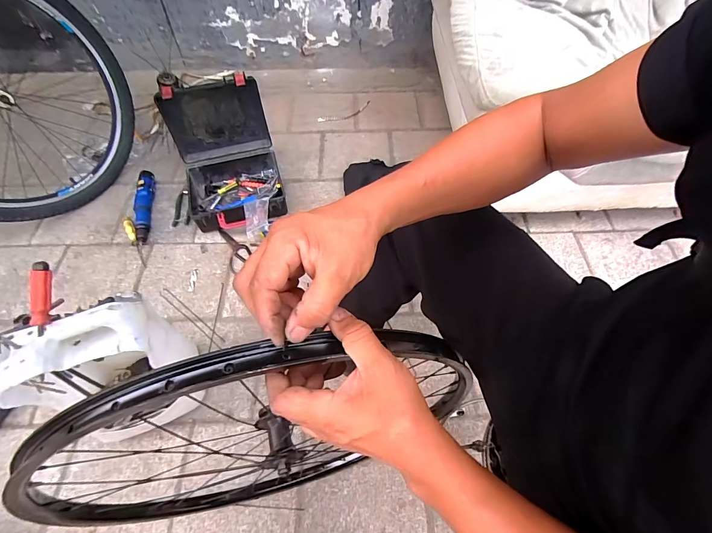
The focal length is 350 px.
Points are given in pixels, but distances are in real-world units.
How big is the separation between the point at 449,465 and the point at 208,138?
1.105 m

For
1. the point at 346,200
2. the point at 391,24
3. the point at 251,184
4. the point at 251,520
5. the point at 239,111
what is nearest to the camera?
the point at 346,200

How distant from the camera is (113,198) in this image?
1.127m

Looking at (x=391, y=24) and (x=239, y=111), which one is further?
(x=391, y=24)

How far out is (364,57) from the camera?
1.425 metres

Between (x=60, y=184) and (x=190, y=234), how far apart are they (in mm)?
474

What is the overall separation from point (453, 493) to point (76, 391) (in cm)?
72.6

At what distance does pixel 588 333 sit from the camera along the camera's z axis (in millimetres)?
318

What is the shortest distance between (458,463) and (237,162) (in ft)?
3.486

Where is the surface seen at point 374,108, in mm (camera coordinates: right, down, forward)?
(71, -610, 1372)

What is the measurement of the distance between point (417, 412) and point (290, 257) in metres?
0.162

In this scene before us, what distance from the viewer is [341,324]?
0.313m

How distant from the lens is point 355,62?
1443mm

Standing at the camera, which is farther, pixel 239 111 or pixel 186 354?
pixel 239 111

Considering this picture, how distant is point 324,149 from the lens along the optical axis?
1258mm

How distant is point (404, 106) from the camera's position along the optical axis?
1.385 m

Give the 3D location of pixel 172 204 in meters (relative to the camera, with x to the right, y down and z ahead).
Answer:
(-0.580, -0.198, 1.124)

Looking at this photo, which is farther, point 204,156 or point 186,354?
point 204,156

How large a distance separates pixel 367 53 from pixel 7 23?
126.6cm

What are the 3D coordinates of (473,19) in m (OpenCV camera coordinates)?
(0.280, -0.589, 0.846)

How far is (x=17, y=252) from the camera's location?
3.371ft

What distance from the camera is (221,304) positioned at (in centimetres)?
94.6

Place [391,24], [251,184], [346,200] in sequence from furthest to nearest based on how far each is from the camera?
[391,24] → [251,184] → [346,200]
